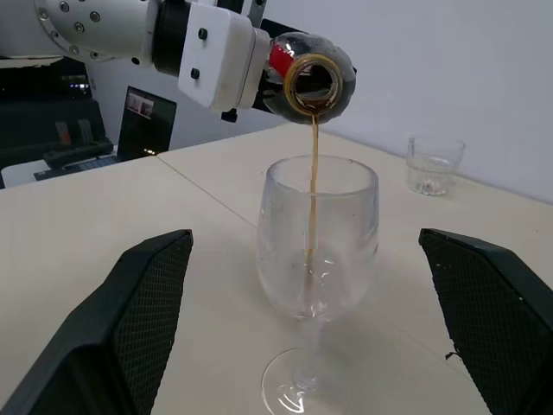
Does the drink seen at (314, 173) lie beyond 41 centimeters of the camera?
No.

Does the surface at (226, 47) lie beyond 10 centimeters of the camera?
Yes.

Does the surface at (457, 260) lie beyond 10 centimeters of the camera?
No.

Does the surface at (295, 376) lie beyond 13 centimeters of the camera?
Yes.

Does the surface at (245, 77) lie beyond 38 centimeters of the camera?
No.

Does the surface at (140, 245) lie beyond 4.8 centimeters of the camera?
Yes.

